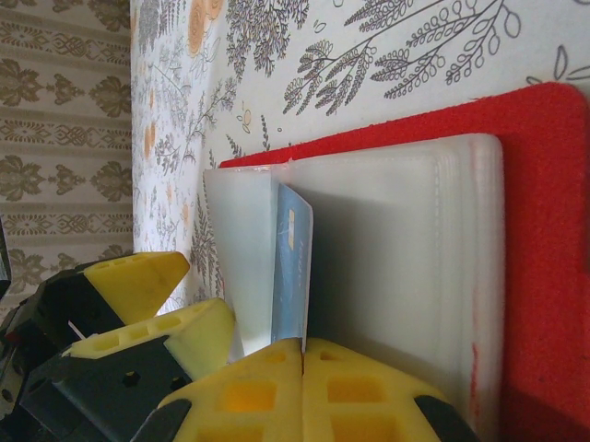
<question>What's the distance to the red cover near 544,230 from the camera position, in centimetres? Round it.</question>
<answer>It's about 6 cm away.</answer>
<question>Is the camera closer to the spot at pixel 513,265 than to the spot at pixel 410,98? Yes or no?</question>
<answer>Yes</answer>
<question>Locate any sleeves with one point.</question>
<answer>397,259</answer>
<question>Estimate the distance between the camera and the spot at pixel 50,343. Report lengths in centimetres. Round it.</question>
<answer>It's about 18 cm away.</answer>
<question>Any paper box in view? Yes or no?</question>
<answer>No</answer>
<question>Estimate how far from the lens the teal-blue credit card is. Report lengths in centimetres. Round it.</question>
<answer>That's 11 cm.</answer>
